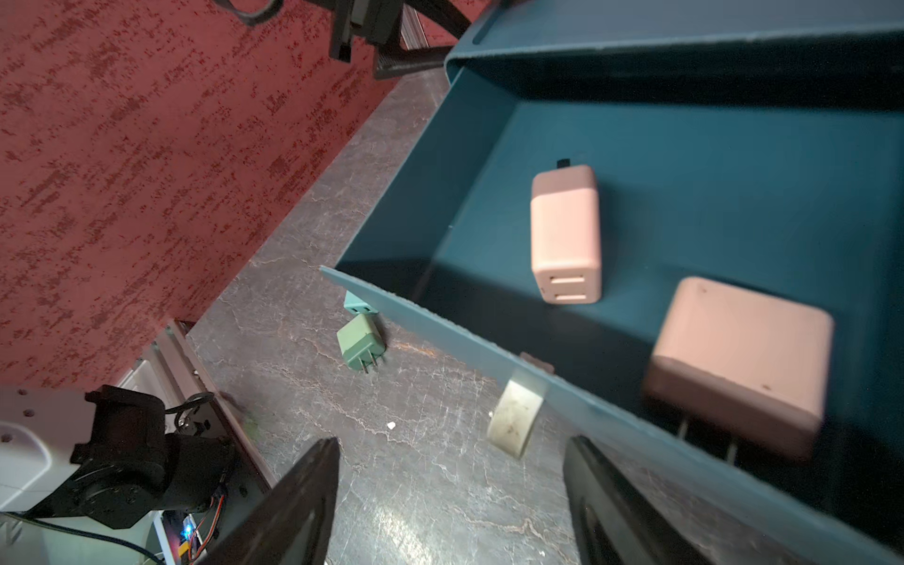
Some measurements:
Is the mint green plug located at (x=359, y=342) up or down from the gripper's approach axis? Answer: Move down.
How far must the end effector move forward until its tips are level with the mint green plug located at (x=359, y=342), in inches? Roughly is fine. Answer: It's 9 in.
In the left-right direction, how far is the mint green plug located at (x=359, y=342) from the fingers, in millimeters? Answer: My estimate is 98 mm to the left.
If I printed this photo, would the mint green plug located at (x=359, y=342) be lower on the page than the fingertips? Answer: No.
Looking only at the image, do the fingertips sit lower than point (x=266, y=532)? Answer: No.
